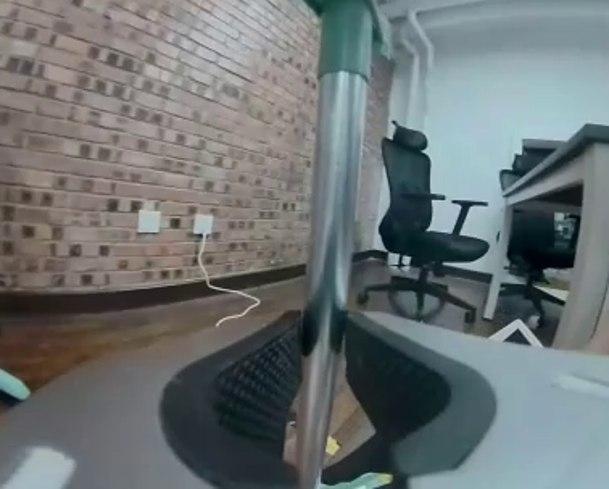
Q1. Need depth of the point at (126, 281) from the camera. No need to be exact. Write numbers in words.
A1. ninety-three centimetres

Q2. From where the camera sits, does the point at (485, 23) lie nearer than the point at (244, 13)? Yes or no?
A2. no

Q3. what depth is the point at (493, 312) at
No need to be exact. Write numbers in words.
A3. one hundred thirty-six centimetres

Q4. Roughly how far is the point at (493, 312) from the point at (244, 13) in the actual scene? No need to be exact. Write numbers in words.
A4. two hundred thirty-five centimetres

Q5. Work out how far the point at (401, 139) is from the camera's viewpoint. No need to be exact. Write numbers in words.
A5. one hundred forty-four centimetres

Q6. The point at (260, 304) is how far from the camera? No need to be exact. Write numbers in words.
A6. one hundred twenty-seven centimetres

